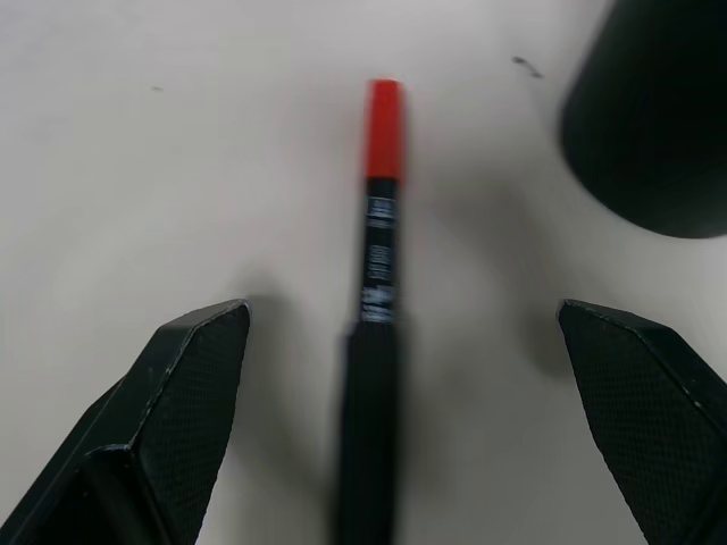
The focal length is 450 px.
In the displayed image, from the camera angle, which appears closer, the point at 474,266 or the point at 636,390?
the point at 636,390

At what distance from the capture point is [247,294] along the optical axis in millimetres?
108

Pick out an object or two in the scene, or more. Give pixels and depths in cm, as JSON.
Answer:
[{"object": "red-capped marker", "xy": [379, 227], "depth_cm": 11.4}]

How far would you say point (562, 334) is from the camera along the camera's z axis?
107 millimetres

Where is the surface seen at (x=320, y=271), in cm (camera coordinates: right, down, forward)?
(-1.0, -0.1, 11.1)

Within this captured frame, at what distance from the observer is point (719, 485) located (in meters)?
0.057

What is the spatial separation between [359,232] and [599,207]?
6.8 cm

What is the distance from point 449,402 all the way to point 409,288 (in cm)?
2.8

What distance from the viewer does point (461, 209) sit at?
0.120 m

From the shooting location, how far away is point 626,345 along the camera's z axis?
0.247ft

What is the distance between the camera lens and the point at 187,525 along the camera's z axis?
0.067 metres

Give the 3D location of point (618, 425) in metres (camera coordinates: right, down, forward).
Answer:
(0.045, 0.027, 0.078)

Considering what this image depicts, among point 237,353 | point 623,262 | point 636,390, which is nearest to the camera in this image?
point 636,390

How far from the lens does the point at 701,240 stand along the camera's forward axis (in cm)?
12.2

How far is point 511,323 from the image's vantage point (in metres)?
0.108

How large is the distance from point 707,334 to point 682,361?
57mm

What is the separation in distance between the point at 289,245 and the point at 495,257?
53 millimetres
